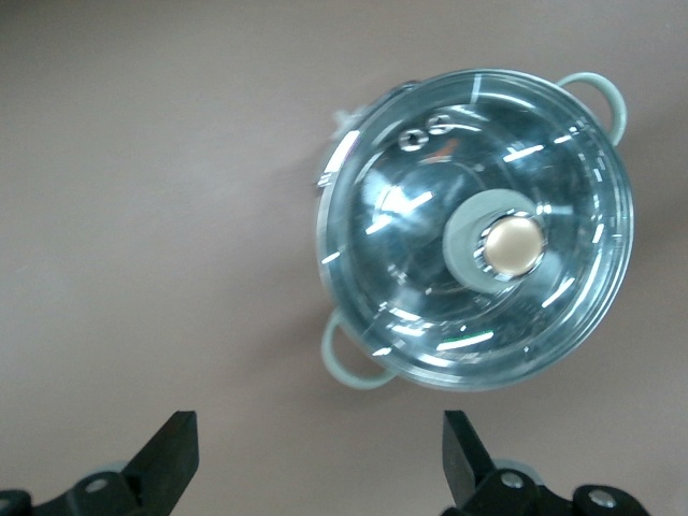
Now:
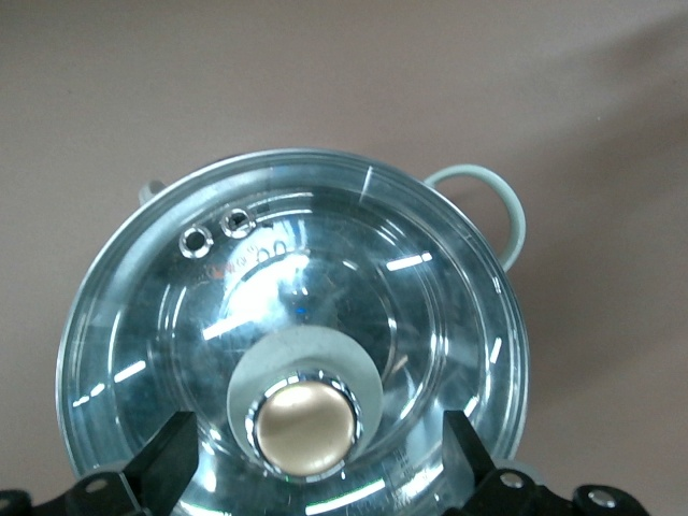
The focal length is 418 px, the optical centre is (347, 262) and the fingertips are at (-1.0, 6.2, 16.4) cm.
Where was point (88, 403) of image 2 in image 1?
[339, 257]
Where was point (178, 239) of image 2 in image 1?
[398, 139]
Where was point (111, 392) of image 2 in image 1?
[352, 250]
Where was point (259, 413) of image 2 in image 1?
[484, 241]
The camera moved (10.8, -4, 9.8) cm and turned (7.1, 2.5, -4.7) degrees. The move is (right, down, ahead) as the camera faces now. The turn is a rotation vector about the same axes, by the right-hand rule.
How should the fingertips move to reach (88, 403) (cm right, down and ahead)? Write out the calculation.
In image 1: (339, 257)
Lens distortion: small
Corrected for the turn = (339, 257) rotated by (-7.1, -2.5, 4.7) degrees = (319, 308)
Parallax in x = 319 - 88 = 231 px
Pixels from centre = 319 - 347 = -28 px
Depth = (focal length * move right - pixels from centre * move ahead) / parallax = (418 * 10.8 - (-28) * 9.8) / 231 = (4514.4 - (-274.4)) / 231 = 4788.8 / 231 = 20.7 cm
Right of the camera ≈ -13.0 cm
Down from the camera ≈ 7.1 cm
From the fingertips = (right, down, depth) - fingertips = (-13.0, 7.1, 20.7) - (-1.0, 6.2, 16.4) = (-12.0, 0.9, 4.3) cm
Between the fingers? no
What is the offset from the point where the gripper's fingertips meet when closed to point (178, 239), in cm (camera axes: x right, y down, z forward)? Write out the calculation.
In image 1: (398, 139)
Lens distortion: small
Corrected for the turn = (398, 139) rotated by (-7.1, -2.5, 4.7) degrees = (386, 198)
Parallax in x = 386 - 178 = 208 px
Pixels from centre = 386 - 347 = 39 px
Depth = (focal length * move right - pixels from centre * move ahead) / parallax = (418 * 10.8 - 39 * 9.8) / 208 = (4514.4 - 382.2) / 208 = 4132.2 / 208 = 19.9 cm
Right of the camera = (x - centre x) * depth / focal length = (178 - 347) * 19.9 / 418 = -8.0 cm
Down from the camera = (y - centre y) * depth / focal length = (239 - 262) * 19.9 / 418 = -1.1 cm
From the fingertips = (right, down, depth) - fingertips = (-8.0, -1.1, 19.9) - (-1.0, 6.2, 16.4) = (-7.0, -7.3, 3.5) cm
Between the fingers? no
